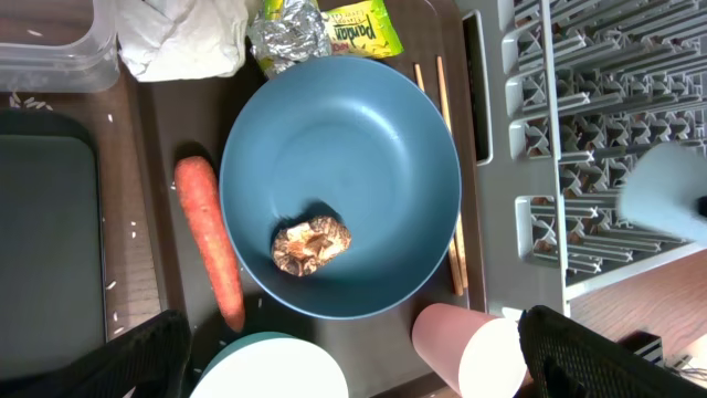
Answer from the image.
(1) Which way should a virtual pan shift the view, right or left, so that the pink cup @ (x=465, y=341) drifts toward the centre? Format: JSON
Solution: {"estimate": "right"}
(2) Would a sideways shift to the camera's right take the gripper away from or toward the pink cup @ (x=465, y=341)? Format: JSON
Solution: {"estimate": "toward"}
